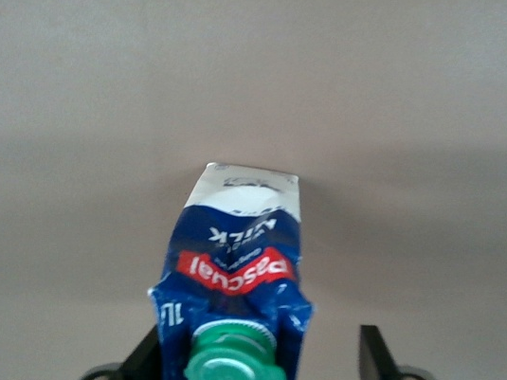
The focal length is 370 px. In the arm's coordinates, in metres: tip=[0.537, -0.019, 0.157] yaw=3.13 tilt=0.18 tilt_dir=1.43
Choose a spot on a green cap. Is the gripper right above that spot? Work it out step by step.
Green cap: pixel (231, 370)
Going straight down, the gripper lands at: (270, 338)
Gap right in the picture ≈ -0.010 m
Gap up in the picture ≈ 0.017 m (as if seen from straight overhead; perspective puts the point's pixel below the landing spot)
Picture right, in the arm's axes = (cos(yaw), sin(yaw)) = (cos(3.13), sin(3.13)) = (-1.000, 0.012)
Picture up, in the arm's axes = (-sin(yaw), cos(yaw)) = (-0.012, -1.000)
Move = gap right × picture right + gap up × picture up = -0.010 × (-1.000, 0.012) + 0.017 × (-0.012, -1.000) = (0.010, -0.017) m
Goal = tip + move = (0.537, -0.019) + (0.010, -0.017) = (0.547, -0.036) m
Length of the move = √(0.010² + (-0.017)²) = 0.01972 m
Lined up (within 0.02 m)? 0.01972 < 0.02, so yes
